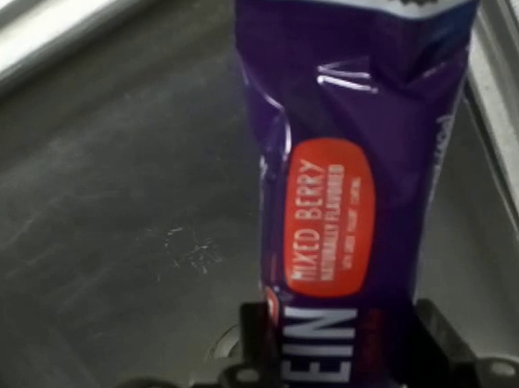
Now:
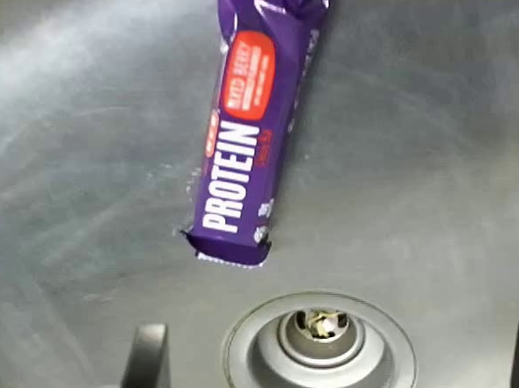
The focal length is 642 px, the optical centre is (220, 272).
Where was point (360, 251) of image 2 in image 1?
hidden
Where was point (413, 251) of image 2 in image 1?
hidden
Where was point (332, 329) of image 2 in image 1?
hidden
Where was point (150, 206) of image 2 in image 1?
[139, 261]
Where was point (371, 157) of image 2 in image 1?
hidden
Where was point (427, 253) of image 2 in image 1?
hidden
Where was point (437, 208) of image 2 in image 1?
hidden
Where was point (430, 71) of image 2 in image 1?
hidden
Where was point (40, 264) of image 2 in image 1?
[57, 313]
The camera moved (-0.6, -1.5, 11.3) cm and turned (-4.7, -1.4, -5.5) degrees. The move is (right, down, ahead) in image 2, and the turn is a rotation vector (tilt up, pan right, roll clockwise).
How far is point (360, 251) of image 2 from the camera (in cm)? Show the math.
Same point in image 1: hidden, so can't triangulate
Estimated depth ≈ 33.9 cm
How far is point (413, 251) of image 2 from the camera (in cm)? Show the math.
Same point in image 1: hidden, so can't triangulate
Estimated depth ≈ 33.4 cm
